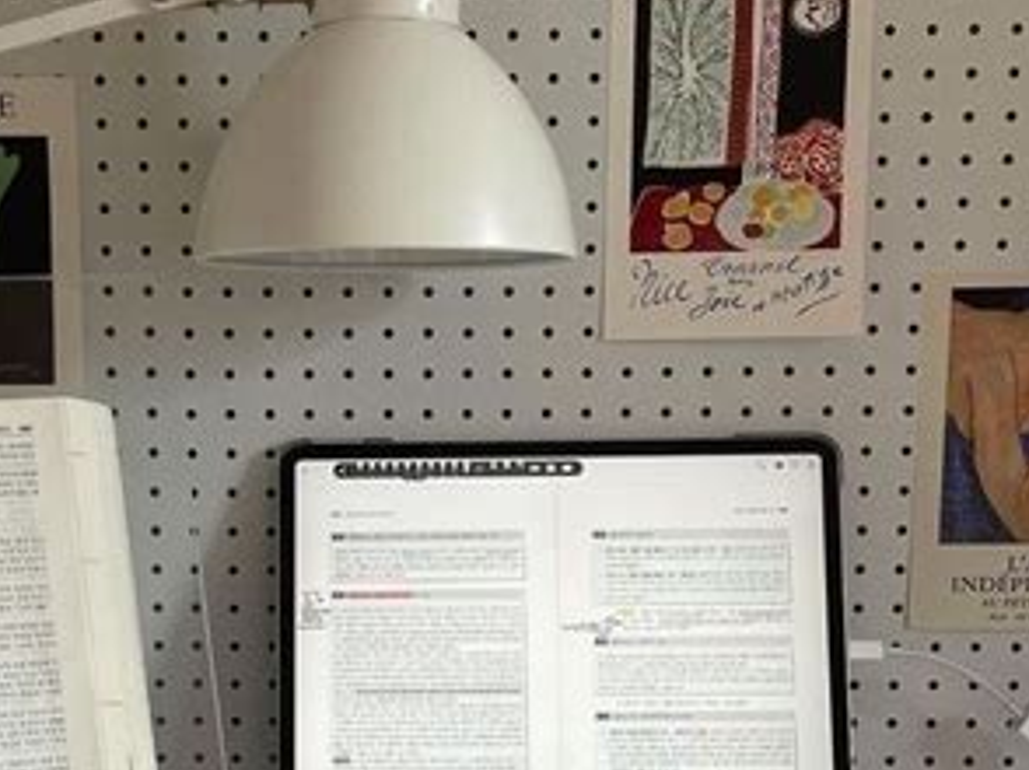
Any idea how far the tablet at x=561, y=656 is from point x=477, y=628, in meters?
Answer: 0.04 m
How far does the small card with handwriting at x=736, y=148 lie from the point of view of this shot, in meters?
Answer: 1.30 m
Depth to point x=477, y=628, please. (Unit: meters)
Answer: 1.31 m
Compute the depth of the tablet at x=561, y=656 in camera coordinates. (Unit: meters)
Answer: 1.31 m
